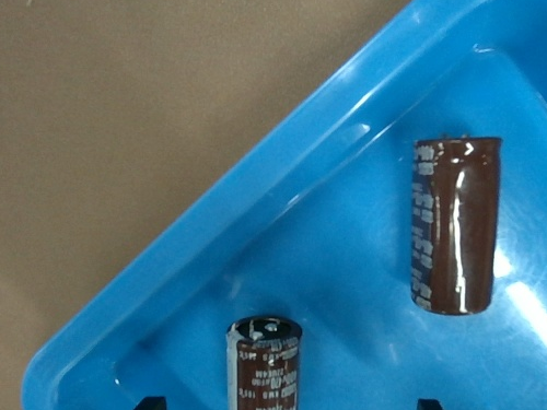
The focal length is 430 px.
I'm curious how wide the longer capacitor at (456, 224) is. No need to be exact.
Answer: 29mm
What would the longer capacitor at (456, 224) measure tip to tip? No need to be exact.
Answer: 60mm
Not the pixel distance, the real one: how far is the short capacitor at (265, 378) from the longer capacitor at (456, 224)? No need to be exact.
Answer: 88mm
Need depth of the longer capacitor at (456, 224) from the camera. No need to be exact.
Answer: 139mm
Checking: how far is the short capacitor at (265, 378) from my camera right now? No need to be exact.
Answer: 158mm
